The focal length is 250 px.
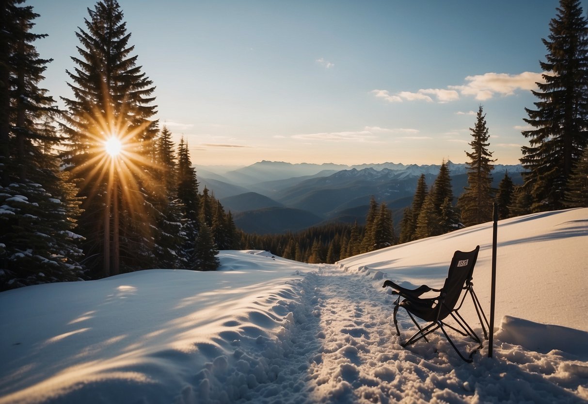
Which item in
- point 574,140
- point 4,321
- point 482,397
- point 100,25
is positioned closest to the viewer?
point 482,397

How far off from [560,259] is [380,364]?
16.6 feet

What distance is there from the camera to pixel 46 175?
35.3 ft

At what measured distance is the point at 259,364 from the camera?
3.56m

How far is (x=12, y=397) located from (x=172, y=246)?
1980 centimetres

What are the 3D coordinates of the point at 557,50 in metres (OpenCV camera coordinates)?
(19.21, -11.03, 18.56)

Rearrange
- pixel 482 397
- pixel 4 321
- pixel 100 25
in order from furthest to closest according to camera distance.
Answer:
pixel 100 25
pixel 4 321
pixel 482 397

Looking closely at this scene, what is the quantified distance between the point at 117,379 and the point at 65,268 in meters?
9.62

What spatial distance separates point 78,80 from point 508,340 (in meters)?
20.4

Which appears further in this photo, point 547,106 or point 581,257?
point 547,106

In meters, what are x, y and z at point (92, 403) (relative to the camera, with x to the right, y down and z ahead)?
(-1.83, 1.83, 2.31)

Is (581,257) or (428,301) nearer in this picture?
(428,301)

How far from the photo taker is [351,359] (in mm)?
3881

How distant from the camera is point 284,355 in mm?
4145

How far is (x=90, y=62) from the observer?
47.8 feet

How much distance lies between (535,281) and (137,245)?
1903 centimetres

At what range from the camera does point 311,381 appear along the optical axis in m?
3.38

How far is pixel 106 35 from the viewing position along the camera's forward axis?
15.1 meters

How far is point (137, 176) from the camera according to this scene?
53.2 ft

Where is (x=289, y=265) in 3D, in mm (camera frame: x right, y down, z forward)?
(-460, 6004, 24188)

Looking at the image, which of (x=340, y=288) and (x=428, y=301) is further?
(x=340, y=288)

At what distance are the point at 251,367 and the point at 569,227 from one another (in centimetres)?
1051

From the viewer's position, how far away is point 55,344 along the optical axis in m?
3.99
